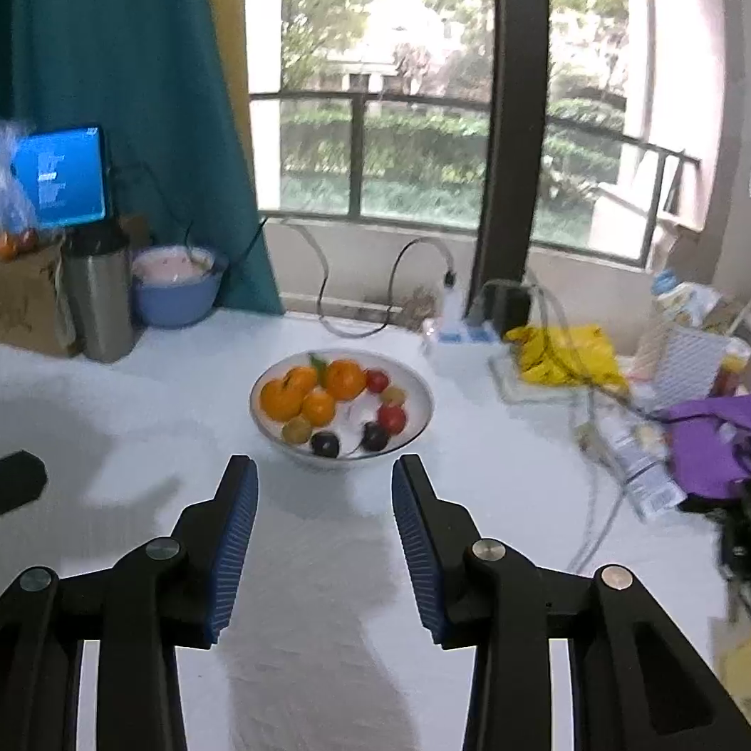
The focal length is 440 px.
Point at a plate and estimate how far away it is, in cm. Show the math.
Location: (351, 417)
Endpoints: (250, 408), (433, 408)
Size in the image = 433 - 250 = 183 px
Actual size: about 17.9 cm
Distance = focal length * actual size / size in the image = 440 * 17.9 / 183 = 43.0 cm
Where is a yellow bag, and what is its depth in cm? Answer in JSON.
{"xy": [549, 356], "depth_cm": 44.5}
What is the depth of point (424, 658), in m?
0.229
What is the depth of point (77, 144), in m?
0.553
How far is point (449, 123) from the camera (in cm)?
175.0
